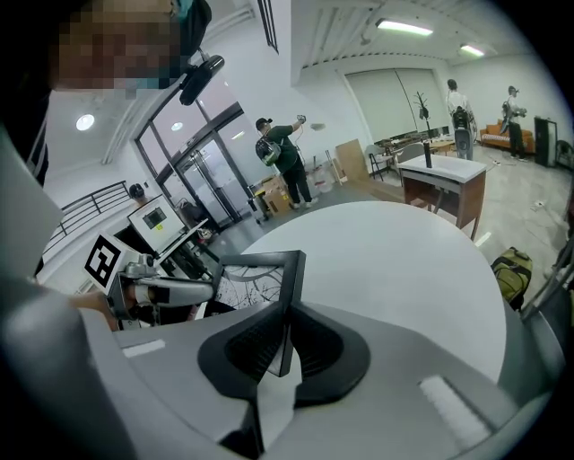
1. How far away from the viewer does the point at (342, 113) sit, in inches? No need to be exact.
90 inches.
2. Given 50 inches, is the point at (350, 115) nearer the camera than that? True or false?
False.
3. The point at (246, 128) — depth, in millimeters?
2780 millimeters.
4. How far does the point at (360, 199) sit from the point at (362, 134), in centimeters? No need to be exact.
214 centimeters.
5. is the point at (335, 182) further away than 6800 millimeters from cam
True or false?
False.
